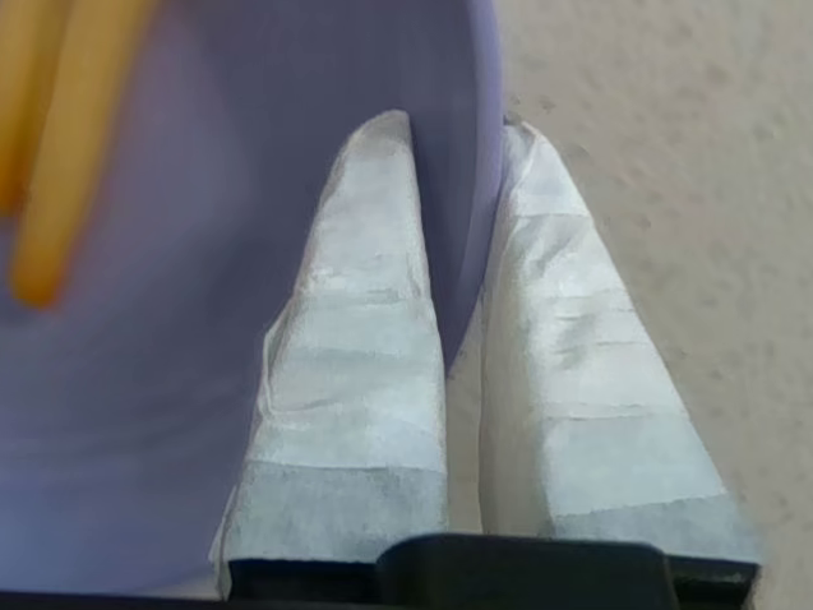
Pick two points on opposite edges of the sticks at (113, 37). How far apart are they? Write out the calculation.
Actual size: about 1.3 cm
Edges: (66, 24), (142, 45)
Size in pixels = sqrt((142 - 66)^2 + (45 - 24)^2) = 79 px
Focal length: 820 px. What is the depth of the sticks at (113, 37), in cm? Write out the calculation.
Distance = focal length * actual size / size in pixels = 820 * 1.3 / 79 = 13.5 cm
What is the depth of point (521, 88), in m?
0.132
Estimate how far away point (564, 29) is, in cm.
12.7
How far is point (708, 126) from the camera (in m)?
0.136
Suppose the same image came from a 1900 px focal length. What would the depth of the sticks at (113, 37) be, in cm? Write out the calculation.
Distance = focal length * actual size / size in pixels = 1900 * 1.3 / 79 = 31.3 cm
